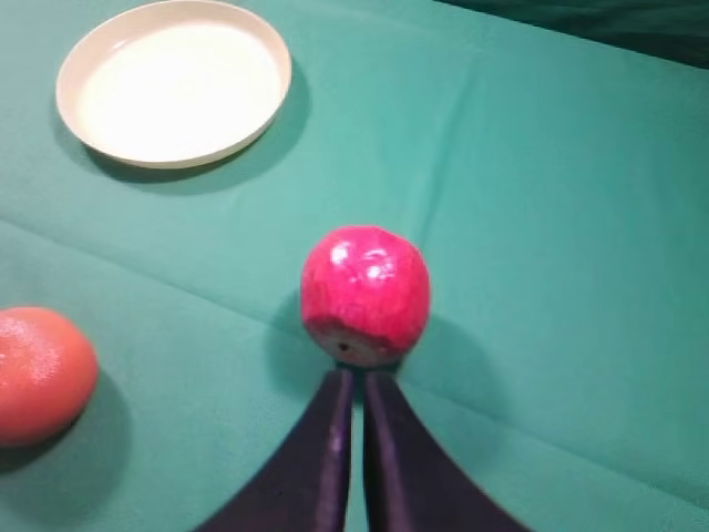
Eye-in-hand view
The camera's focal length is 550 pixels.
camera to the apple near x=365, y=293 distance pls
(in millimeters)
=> Around 281mm.
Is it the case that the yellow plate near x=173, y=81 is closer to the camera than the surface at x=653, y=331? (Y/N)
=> N.
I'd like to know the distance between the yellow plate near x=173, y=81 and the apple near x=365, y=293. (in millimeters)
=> ~286mm
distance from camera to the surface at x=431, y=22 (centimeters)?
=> Its depth is about 49.6cm.
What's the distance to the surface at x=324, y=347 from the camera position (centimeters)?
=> It's about 31.0cm away.
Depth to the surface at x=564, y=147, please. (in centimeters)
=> I'd estimate 42.4cm.
